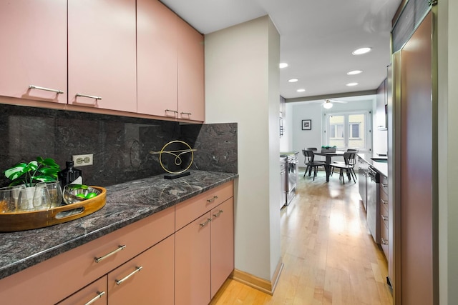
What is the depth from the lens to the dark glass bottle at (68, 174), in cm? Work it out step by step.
Edge pixels: (72, 160), (61, 188)
Physical span across the line of sight ≈ 16.9 cm
Span in the image = √((72 − 61)² + (188 − 160)²) = 30 px
Focal length ≈ 200 px
Depth = focal length × physical span ÷ span in the image = 200 × 16.9 ÷ 30 = 112.7 cm
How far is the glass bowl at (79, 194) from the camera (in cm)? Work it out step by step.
Edge pixels: (63, 200), (100, 191)
Physical span across the line of sight ≈ 19.9 cm
Span in the image = √((100 − 63)² + (200 − 191)²) = 38 px
Depth = focal length × physical span ÷ span in the image = 200 × 19.9 ÷ 38 = 104.7 cm
